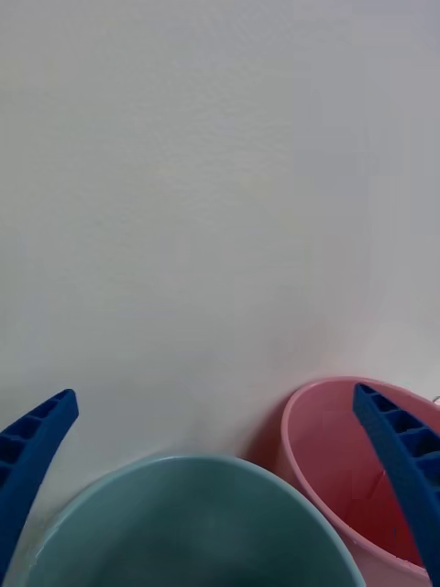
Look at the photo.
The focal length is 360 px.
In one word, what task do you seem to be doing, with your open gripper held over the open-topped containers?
Sorting

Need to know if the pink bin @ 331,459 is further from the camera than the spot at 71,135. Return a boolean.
True

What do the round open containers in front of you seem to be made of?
Smooth plastic

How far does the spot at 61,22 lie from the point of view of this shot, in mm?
Approximately 113 millimeters.

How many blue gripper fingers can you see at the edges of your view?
Two

